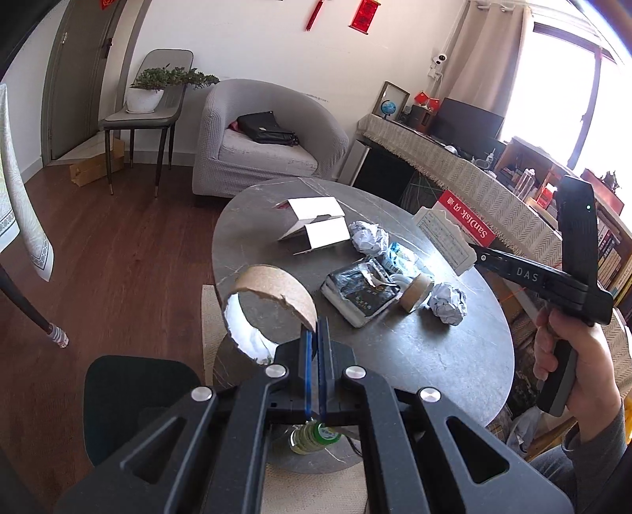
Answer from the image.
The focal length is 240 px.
(1) What's nearer the camera in this picture, pixel (253, 172) or the round grey table located at (414, 356)?
Solution: the round grey table located at (414, 356)
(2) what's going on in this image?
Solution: A gripper's jaws are at a large cardboard ring on a cluttered round table, while a hand holds another black device on the right, with an armchair and a window behind.
(3) Say how far the green bottle located at (314, 437) is from the white folded carton located at (316, 227).
Solution: 32 centimeters
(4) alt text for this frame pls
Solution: A black gripper over a round table cluttered with crumpled paper, tape rolls and packaging in a bright living room.
(5) Compare the depth of the green bottle located at (314, 437) and the dark packet located at (361, 294). Which is farther?
Solution: the green bottle
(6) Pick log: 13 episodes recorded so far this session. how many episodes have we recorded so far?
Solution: 13 episodes have been recorded so far.
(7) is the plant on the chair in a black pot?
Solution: No, the pot on the chair is white.
